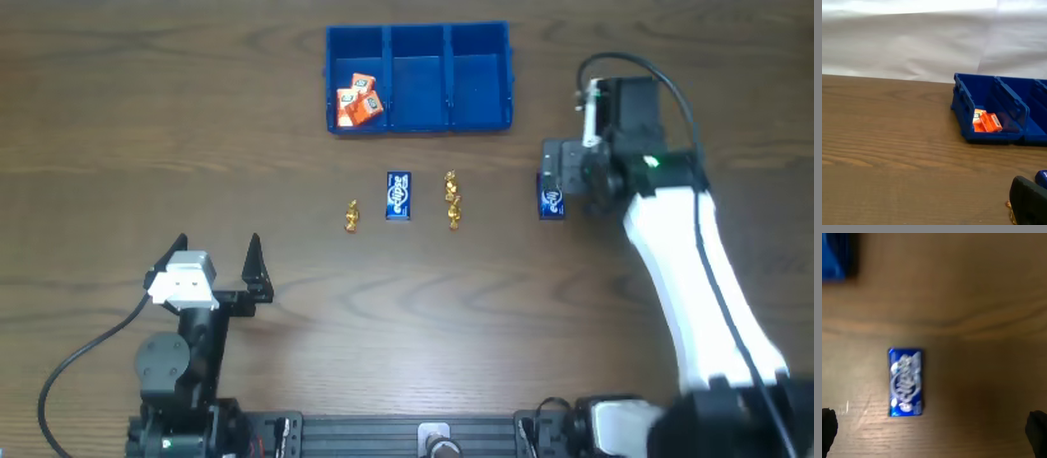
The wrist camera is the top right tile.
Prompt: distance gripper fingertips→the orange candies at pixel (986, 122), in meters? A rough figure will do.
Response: 0.33 meters in a straight line.

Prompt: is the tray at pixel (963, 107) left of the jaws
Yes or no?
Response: no

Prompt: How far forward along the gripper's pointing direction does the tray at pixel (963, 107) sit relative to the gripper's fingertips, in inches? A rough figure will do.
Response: Looks like 12 inches.

